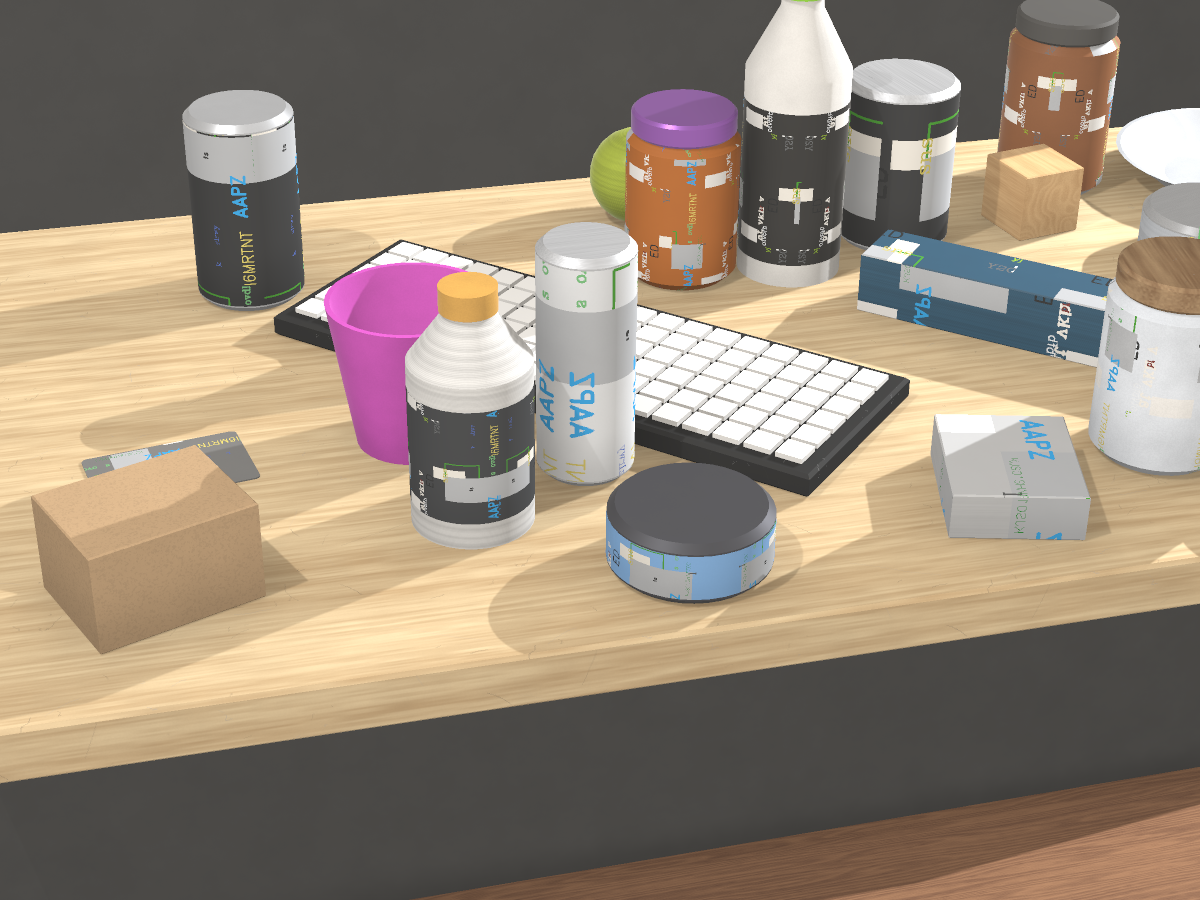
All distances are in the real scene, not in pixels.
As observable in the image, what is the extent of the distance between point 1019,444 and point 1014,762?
1067 mm

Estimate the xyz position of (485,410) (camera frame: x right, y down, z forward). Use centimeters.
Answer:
(-5.6, -1.9, 105.8)

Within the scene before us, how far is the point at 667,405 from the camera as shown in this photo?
1195 mm

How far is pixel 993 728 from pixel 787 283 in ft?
2.898

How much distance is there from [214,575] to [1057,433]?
0.452 metres

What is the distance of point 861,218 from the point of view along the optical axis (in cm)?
139.9

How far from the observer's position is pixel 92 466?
116.4cm

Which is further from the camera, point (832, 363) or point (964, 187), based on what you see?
point (964, 187)

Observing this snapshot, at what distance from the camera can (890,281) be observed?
1315mm

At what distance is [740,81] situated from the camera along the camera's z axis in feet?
5.570

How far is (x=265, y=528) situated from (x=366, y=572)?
0.226ft

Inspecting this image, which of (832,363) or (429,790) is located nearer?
(832,363)

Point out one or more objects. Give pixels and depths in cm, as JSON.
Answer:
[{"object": "can", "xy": [585, 352], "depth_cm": 110.7}]

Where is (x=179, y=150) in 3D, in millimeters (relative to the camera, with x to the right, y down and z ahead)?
(-314, -224, 1609)

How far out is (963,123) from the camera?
1.768 metres

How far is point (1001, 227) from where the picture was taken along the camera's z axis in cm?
144.1

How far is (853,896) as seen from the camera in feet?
6.697

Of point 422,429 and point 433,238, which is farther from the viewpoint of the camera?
point 433,238
